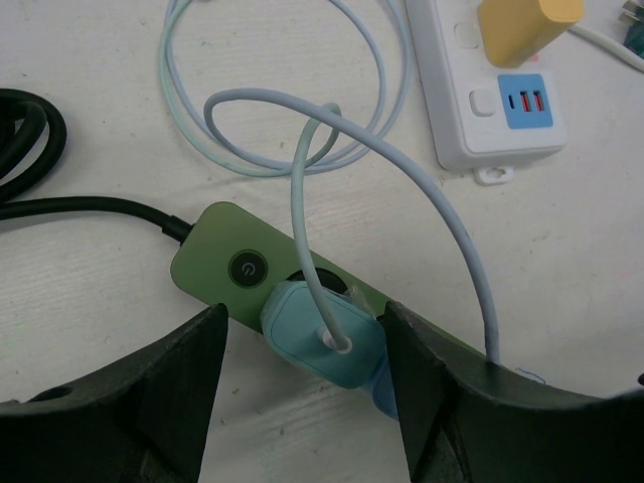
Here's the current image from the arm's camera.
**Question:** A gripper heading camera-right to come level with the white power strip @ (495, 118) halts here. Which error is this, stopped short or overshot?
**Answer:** stopped short

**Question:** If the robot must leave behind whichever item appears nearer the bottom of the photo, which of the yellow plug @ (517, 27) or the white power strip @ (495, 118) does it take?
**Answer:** the yellow plug

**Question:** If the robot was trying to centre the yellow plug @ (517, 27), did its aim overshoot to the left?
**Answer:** yes

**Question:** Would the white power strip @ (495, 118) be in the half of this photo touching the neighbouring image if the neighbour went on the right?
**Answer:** yes

